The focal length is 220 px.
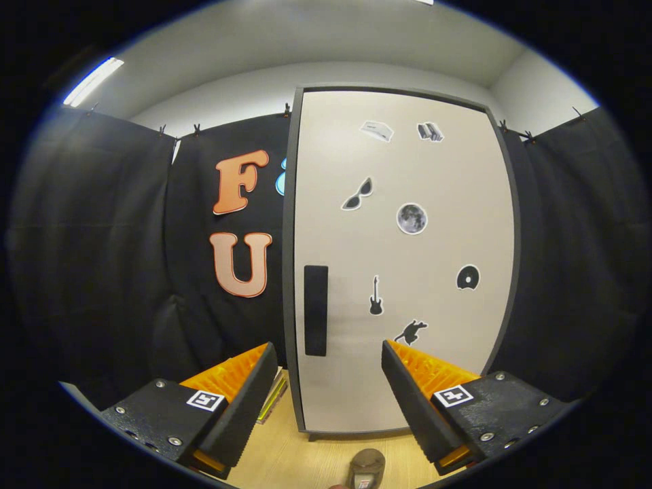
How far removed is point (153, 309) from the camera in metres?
0.80

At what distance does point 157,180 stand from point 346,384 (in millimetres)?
1244

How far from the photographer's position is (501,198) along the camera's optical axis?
26.8 cm

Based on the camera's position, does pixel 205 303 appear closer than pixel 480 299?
No

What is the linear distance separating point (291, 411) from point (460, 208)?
0.78 meters

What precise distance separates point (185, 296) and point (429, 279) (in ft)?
3.43

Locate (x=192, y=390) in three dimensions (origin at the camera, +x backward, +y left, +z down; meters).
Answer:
(-0.060, 0.056, 0.069)

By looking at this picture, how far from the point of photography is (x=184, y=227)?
90.7 centimetres

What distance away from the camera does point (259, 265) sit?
88.1cm

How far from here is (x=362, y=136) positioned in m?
0.29

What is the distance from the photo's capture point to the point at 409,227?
283mm

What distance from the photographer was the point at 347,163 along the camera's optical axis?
0.950 feet

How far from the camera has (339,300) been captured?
0.29 m

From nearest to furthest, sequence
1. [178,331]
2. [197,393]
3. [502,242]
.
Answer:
[197,393] → [502,242] → [178,331]

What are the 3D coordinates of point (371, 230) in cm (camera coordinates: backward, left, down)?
(-28.7, -6.0, -2.1)

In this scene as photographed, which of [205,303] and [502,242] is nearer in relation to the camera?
[502,242]

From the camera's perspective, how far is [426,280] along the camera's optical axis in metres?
0.28

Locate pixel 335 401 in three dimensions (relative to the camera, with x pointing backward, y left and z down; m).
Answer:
(-0.296, -0.016, 0.315)

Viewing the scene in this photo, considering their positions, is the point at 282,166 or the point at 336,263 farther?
the point at 282,166

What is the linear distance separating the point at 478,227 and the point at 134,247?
4.025ft

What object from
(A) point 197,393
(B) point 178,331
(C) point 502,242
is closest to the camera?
(A) point 197,393

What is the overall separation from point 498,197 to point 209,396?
416 millimetres
